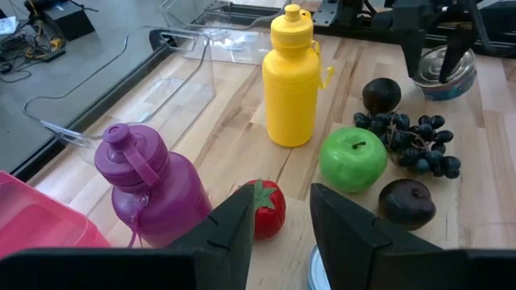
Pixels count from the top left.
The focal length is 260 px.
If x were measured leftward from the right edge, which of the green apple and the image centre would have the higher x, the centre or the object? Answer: The centre
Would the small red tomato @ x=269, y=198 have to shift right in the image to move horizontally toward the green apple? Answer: Yes
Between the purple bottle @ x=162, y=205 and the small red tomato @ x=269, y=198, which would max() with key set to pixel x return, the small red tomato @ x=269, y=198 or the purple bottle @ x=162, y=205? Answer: The small red tomato
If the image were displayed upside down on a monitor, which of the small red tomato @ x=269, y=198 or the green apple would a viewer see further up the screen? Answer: The small red tomato
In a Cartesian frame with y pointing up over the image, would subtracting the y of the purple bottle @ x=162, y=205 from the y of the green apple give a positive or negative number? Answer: Positive
